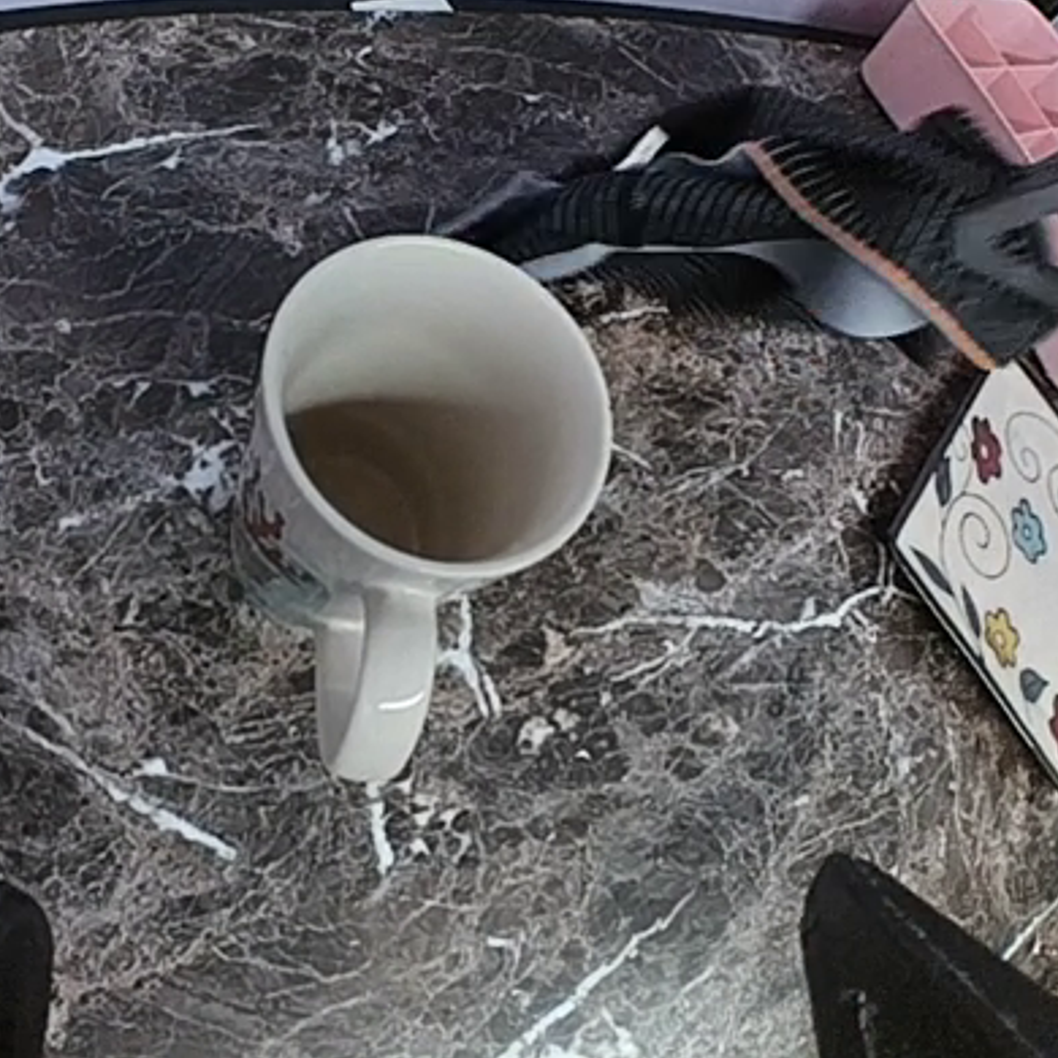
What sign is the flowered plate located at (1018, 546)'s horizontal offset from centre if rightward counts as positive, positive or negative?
Positive
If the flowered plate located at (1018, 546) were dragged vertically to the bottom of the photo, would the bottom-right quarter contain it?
Yes
